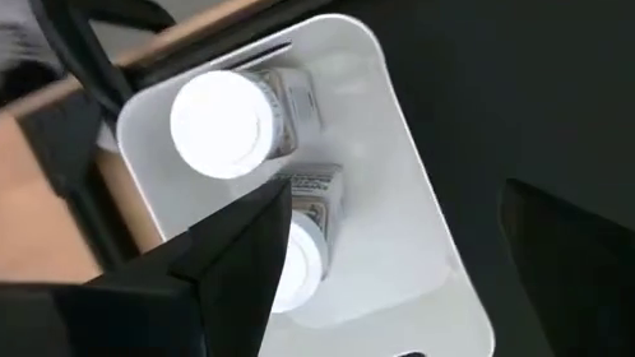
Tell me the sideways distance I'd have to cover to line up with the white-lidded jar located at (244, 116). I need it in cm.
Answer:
left 5.5
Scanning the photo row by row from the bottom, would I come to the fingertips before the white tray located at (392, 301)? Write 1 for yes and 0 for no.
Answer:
0
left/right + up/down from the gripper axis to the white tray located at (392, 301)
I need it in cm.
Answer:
right 1.4, down 15.3
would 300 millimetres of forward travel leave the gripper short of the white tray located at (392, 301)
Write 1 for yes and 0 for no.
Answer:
0
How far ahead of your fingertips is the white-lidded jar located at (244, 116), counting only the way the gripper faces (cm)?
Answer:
6.0
